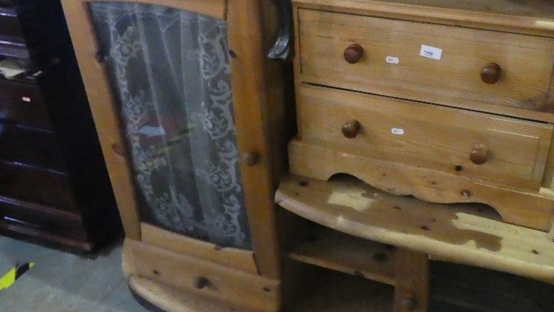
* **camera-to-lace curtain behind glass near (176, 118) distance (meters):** 1.73
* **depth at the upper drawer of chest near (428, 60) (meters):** 1.48
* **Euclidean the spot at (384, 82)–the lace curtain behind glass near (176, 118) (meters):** 0.50
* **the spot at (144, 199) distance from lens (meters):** 1.92
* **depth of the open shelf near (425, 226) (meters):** 1.57
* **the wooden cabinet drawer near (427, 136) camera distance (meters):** 1.56
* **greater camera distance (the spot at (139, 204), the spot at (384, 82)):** spot at (139, 204)
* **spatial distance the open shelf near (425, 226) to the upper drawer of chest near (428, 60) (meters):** 0.34
